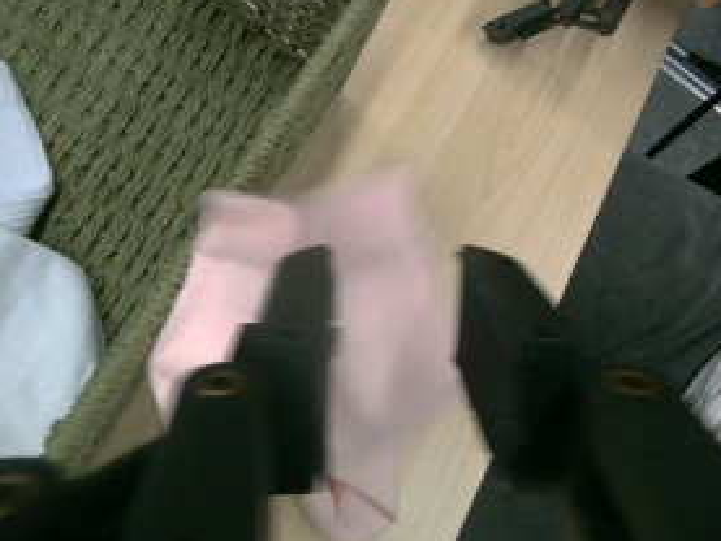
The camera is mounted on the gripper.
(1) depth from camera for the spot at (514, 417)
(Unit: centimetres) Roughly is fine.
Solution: 8 centimetres
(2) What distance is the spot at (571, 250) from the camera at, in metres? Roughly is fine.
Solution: 0.35 metres
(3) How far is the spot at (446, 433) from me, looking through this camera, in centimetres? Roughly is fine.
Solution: 30 centimetres
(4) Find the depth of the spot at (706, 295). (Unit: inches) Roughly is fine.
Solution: 17 inches
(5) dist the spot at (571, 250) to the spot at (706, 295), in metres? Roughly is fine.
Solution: 0.16 metres
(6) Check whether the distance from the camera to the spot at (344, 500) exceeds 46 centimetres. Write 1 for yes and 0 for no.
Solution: 0
